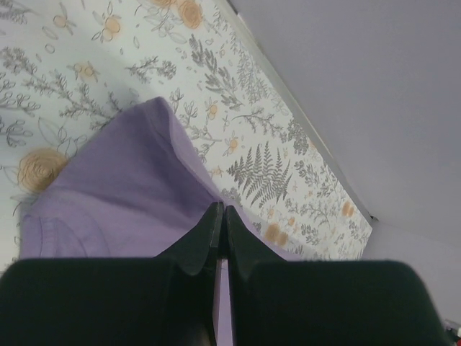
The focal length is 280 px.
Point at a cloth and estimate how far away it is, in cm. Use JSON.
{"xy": [137, 187], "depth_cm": 28.9}
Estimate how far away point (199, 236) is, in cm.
9.6
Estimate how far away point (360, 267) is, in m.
0.033
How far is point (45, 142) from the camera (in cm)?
23.0
